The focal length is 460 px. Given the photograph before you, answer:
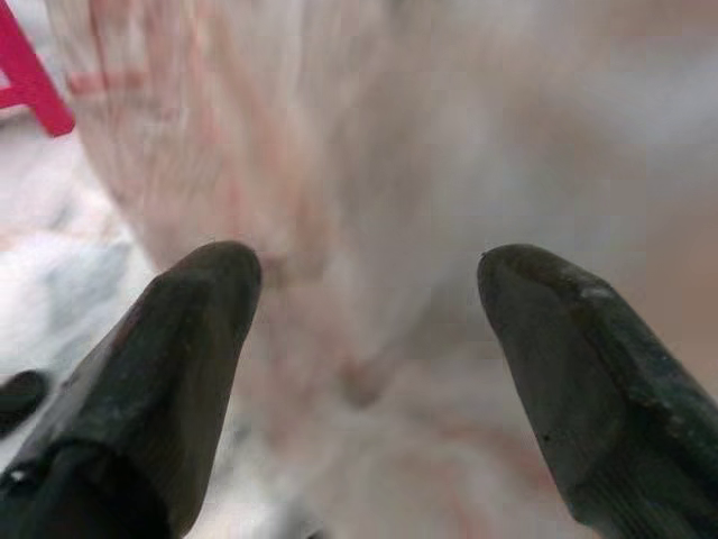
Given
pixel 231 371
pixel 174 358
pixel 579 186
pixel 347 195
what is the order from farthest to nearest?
1. pixel 347 195
2. pixel 579 186
3. pixel 231 371
4. pixel 174 358

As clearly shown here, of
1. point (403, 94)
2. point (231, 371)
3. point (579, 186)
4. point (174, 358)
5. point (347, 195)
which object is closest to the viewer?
point (174, 358)

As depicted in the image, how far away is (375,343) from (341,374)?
5.1cm

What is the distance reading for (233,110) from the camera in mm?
217

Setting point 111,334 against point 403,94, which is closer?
point 111,334

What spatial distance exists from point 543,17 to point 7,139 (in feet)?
3.352

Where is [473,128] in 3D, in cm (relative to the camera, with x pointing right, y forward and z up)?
(3.1, 11.8, 3.5)

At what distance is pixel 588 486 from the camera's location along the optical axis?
0.221 feet

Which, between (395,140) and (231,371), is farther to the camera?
(395,140)

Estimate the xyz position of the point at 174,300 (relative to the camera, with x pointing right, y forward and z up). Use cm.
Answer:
(-2.7, 6.6, -0.6)

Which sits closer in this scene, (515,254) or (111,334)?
(111,334)

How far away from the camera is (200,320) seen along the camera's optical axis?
0.216 feet

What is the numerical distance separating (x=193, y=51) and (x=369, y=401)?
197 mm

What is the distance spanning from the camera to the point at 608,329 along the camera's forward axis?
6.3 centimetres

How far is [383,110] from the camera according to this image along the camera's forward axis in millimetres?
140

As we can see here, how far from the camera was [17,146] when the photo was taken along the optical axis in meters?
0.833

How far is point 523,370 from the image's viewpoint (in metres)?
0.086

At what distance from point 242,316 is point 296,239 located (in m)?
0.132

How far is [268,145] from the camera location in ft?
0.668

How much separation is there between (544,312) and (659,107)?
0.048 meters

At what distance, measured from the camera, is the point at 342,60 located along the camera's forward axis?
0.145 meters

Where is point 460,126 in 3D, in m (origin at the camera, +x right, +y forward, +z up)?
(0.028, 0.121, 0.037)

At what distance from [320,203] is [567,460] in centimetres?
13.9
